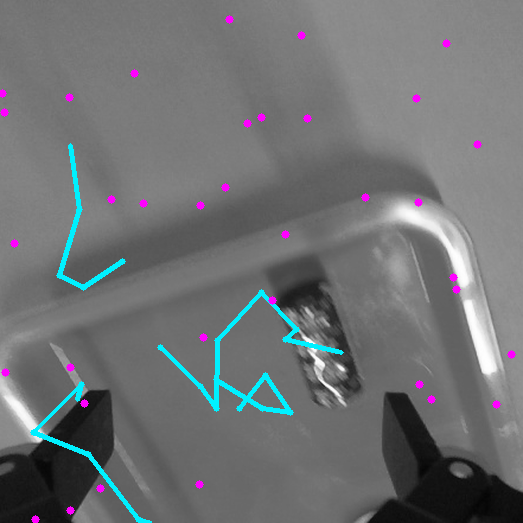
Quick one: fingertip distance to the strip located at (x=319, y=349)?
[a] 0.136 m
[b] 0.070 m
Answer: b
